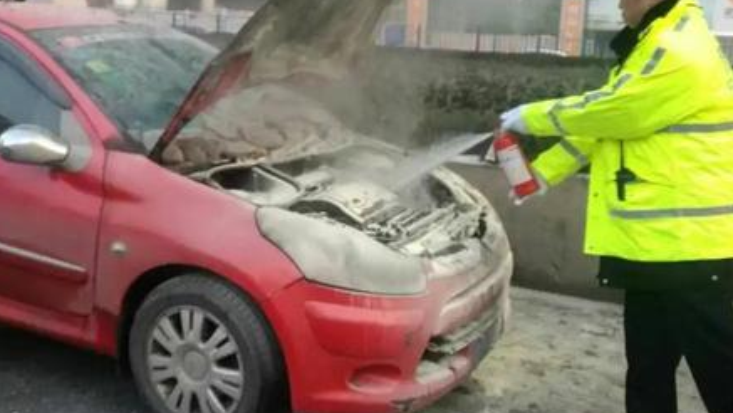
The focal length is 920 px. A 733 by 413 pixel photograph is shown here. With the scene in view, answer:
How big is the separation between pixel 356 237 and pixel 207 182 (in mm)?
552

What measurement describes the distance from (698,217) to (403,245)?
0.93 metres

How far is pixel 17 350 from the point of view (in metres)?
3.78

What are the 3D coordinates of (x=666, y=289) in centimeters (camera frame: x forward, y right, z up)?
(293, 94, -26)

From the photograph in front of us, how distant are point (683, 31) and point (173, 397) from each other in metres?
2.02

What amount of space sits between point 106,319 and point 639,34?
6.62 ft

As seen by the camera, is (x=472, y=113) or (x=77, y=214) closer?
(x=77, y=214)

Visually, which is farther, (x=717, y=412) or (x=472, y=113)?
(x=472, y=113)

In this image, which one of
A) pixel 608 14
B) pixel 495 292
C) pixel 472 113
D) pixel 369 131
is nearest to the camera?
pixel 495 292

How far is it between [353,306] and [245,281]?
0.34 metres

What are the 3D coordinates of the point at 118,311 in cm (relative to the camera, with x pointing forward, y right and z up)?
(312, -85, -36)

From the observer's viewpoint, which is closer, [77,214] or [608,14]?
[77,214]

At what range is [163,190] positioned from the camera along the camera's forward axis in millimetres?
2983

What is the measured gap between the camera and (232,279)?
9.41ft

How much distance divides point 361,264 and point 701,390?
117 centimetres

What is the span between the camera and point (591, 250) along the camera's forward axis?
10.2 ft

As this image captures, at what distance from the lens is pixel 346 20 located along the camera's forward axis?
369cm

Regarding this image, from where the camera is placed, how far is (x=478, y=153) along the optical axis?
5208 millimetres

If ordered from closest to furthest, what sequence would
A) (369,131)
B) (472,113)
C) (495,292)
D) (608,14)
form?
(495,292), (369,131), (472,113), (608,14)

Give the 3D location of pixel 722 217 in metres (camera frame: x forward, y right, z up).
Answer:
(2.89, 1.10, -0.03)

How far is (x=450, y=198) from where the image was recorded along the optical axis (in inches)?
147

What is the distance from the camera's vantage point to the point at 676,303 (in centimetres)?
295

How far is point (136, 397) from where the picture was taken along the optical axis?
11.3 ft
